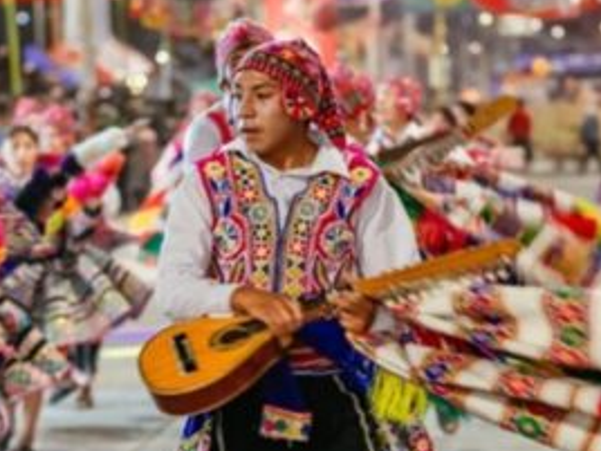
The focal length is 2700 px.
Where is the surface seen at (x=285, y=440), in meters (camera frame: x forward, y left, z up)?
(6.24, 0.03, -0.50)

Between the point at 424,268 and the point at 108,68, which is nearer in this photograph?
the point at 424,268

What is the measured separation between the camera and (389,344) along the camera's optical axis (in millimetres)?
6196

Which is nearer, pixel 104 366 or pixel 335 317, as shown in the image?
pixel 335 317

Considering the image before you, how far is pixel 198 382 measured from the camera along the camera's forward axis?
19.6ft

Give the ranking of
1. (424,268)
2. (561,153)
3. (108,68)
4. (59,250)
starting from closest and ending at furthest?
1. (424,268)
2. (59,250)
3. (108,68)
4. (561,153)

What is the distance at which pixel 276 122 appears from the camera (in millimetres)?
6356

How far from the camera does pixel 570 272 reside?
7.14m

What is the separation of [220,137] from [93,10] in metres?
28.8

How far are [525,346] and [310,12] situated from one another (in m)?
35.5

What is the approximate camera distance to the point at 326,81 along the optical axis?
6.50m

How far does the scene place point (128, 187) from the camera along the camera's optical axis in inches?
1410

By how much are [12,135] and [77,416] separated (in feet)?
7.93

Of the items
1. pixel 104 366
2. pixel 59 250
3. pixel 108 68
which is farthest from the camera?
pixel 108 68

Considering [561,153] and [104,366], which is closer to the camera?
[104,366]

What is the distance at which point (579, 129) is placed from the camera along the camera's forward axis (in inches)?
2280

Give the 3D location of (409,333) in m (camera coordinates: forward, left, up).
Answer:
(6.20, -0.25, -0.25)

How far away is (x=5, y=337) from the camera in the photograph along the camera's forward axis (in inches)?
396

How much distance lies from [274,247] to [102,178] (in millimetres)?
6816

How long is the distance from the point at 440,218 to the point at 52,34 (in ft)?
158

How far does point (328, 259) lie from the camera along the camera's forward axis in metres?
6.32

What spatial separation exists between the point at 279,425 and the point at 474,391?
0.46m

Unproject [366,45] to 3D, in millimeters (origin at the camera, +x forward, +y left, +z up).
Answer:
(67279, -1650, 4471)
